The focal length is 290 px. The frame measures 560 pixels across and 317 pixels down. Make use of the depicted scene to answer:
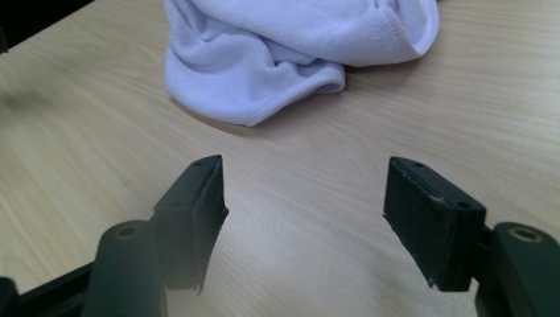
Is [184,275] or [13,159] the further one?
[13,159]

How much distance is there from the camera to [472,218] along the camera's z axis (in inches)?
2.54

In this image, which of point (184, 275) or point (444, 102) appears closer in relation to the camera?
point (184, 275)

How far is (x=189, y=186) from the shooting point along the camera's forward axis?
78 mm

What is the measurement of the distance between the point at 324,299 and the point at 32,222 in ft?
0.676

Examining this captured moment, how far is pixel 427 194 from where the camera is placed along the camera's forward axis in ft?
0.243

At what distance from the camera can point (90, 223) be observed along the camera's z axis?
0.615ft

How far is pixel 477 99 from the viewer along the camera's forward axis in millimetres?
179

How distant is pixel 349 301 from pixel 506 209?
8.8 centimetres

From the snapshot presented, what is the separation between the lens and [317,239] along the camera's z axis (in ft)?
0.487

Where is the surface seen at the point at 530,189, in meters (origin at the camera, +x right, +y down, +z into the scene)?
(0.123, 0.015, 0.140)

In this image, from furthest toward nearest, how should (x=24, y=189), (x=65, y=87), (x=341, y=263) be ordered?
(x=65, y=87), (x=24, y=189), (x=341, y=263)

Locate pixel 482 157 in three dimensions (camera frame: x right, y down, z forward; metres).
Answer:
(0.110, 0.000, 0.155)

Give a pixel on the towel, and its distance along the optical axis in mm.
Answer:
[297,45], 201 mm

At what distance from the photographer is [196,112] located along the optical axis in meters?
0.231

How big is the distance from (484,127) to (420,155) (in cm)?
4.1

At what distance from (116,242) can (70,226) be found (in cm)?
16.6

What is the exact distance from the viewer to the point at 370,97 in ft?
0.655
